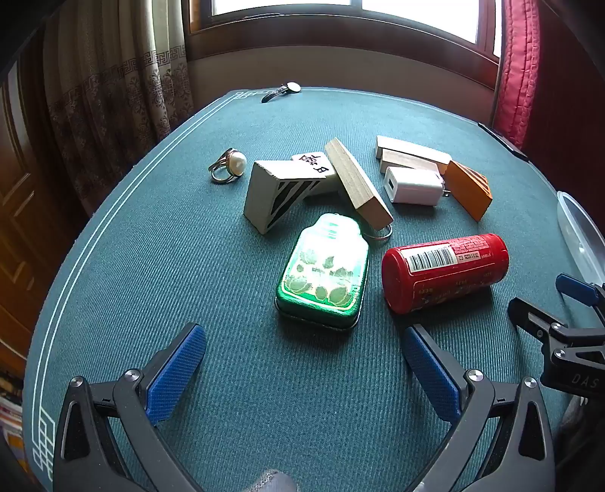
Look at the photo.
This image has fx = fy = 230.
Please tell me the depth of pixel (321, 203) as seen from the camera. Answer: About 17.3 cm.
Please tell me the depth of pixel (423, 160) as seen from the camera. Answer: About 19.8 cm.
Please tell me the depth of pixel (241, 108) as seen from the camera. Answer: About 35.2 cm.
Please tell me the depth of pixel (377, 411) as seen from the camera. Answer: About 8.8 cm.
Please tell me the depth of pixel (148, 215) as seen from the camera. Answer: About 17.0 cm.
Please tell me the depth of pixel (393, 277) as seen from the camera. Answer: About 11.0 cm.
